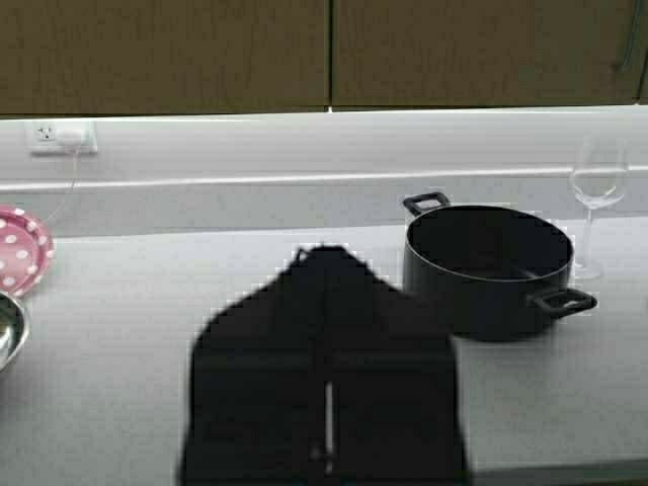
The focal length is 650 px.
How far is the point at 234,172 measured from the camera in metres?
0.959

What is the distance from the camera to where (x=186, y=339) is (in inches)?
29.08

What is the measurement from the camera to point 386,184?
0.952 meters

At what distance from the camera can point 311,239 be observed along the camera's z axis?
3.169 feet

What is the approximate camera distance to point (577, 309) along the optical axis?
2.280 ft

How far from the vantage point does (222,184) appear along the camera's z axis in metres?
0.950

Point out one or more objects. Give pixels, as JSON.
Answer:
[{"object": "black pot", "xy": [488, 267]}]

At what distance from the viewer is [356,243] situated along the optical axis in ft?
3.148
